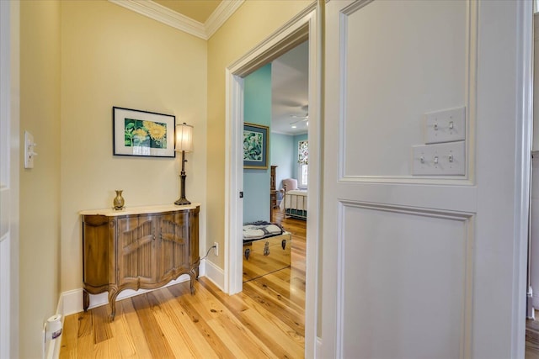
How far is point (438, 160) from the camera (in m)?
0.849
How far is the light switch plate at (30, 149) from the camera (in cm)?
84.4
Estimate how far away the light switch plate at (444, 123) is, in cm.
83.3
